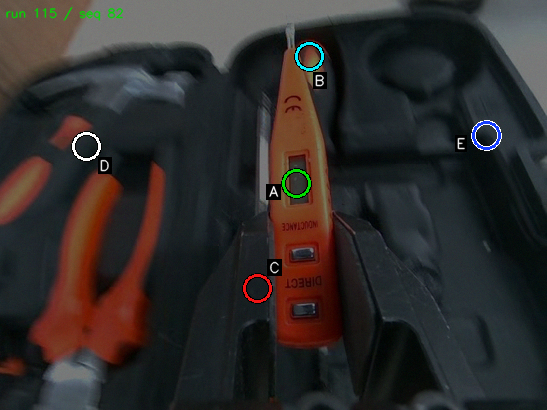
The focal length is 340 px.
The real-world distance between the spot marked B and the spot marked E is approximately 9 cm.
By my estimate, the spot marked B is 17 cm from the camera.
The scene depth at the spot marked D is 18 cm.
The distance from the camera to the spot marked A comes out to 9 cm.
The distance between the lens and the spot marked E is 15 cm.
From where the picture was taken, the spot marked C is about 6 cm away.
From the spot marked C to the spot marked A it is 4 cm.
